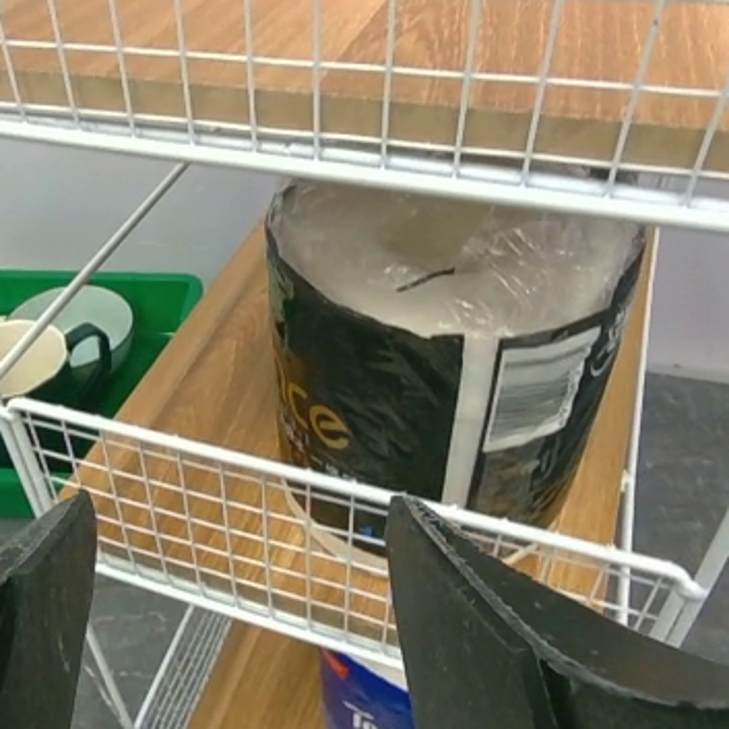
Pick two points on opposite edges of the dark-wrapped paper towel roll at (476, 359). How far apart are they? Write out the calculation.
True size ≈ 8.9 cm
Endpoints: (274, 331), (606, 377)
Size in the image = √((606 − 274)² + (377 − 331)²) = 335 px
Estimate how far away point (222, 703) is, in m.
0.48
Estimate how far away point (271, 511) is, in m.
0.28
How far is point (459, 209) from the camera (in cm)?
19.8
